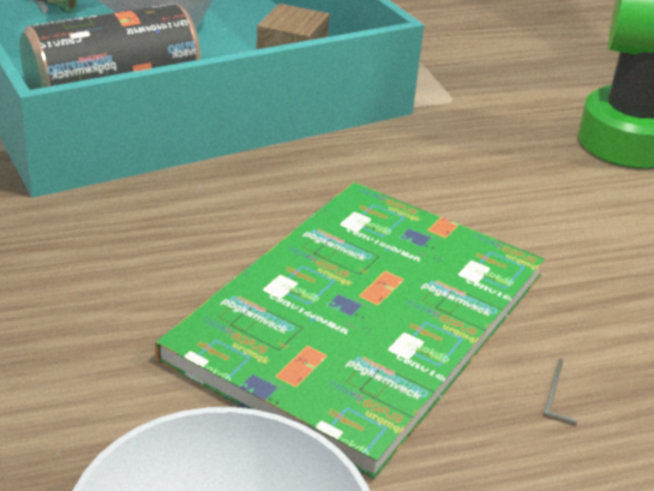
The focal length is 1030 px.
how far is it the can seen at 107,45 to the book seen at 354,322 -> 30.0 cm
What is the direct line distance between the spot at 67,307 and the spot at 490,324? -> 24.1 cm
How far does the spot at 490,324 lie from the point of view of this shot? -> 58.2 cm
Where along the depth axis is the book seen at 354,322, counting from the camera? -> 57.5 cm
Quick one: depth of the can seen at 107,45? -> 73.3 cm
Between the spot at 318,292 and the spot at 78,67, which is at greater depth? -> The spot at 78,67
